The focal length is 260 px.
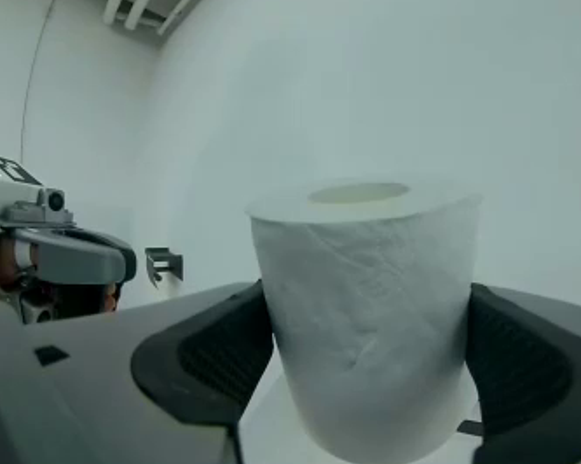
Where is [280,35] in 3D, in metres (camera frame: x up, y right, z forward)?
(0.546, -0.060, 0.624)

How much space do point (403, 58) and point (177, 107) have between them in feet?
3.855

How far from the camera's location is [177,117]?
1.185m

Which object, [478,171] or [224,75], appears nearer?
[478,171]

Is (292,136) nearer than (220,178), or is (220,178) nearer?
(292,136)

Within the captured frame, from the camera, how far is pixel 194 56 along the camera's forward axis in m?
1.125

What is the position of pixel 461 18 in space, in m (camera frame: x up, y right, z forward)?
(0.342, 0.267, 0.270)

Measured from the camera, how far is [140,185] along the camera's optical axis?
5.262 ft

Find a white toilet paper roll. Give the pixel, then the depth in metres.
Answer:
(367, 311), 0.073 metres

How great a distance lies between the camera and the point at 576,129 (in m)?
0.186

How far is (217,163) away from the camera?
83.9cm

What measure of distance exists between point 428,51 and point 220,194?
0.679 m

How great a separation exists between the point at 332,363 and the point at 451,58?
1.454ft

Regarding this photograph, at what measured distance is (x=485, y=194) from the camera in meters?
0.289

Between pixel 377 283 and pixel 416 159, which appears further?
pixel 416 159

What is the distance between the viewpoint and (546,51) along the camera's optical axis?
18.8 cm

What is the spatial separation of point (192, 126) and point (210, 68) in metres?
0.246

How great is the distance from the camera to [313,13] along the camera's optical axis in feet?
1.728
